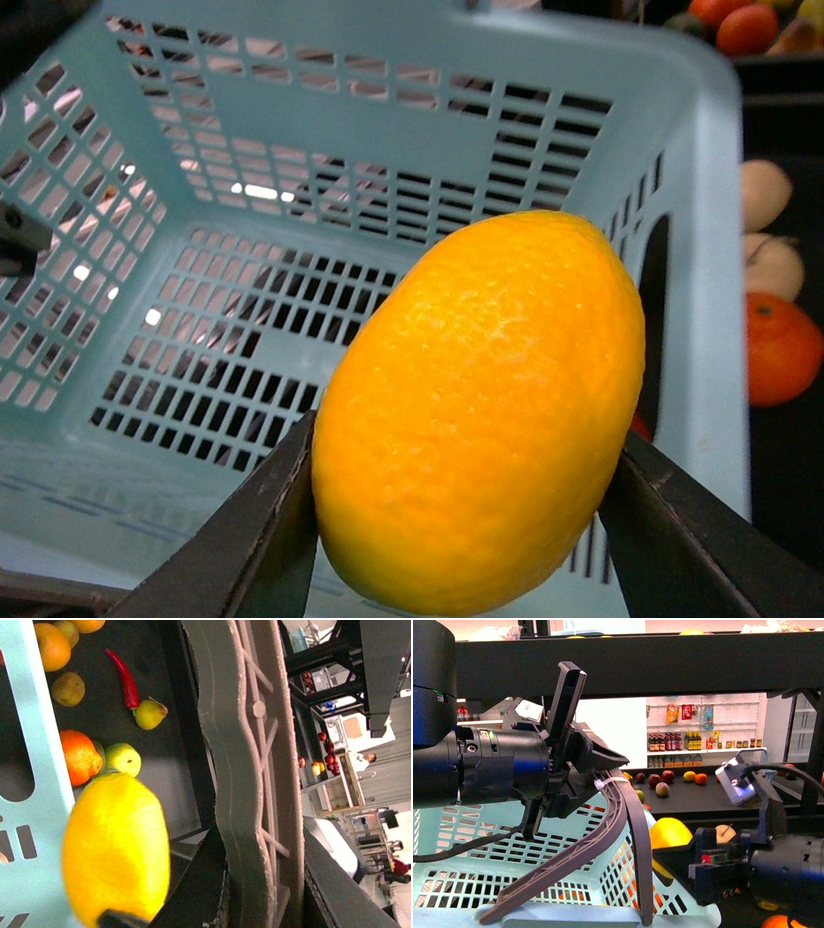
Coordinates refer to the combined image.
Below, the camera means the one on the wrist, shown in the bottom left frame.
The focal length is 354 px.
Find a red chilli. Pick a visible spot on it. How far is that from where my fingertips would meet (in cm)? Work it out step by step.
Where the fingertips would meet: pixel (253, 817), depth ≈ 10.2 cm
Red chilli: pixel (124, 679), depth ≈ 80.8 cm
Forward = object depth - fingertip depth = 80.8 - 10.2 = 70.6 cm
Right of the fingertips ≈ -23.4 cm
Down from the fingertips ≈ -16.7 cm
Total distance = sqrt(forward^2 + right^2 + down^2) = sqrt(70.6^2 + (-23.4)^2 + (-16.7)^2) = 76.2 cm
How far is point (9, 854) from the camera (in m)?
0.22
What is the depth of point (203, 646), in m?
0.07
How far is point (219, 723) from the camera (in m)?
0.07
